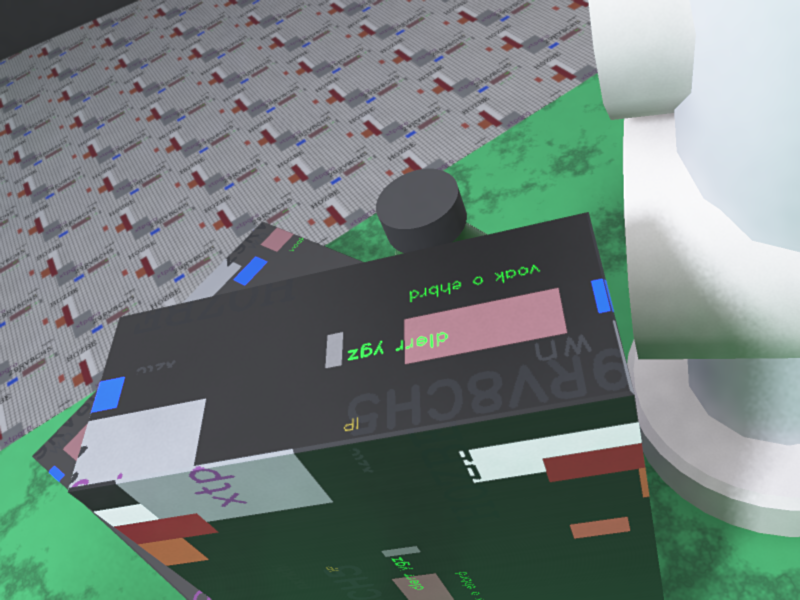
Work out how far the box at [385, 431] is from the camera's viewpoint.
0.19 m or so.
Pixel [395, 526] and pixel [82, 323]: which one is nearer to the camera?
Looks like pixel [395, 526].
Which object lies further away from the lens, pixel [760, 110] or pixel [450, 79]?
Pixel [450, 79] is farther.
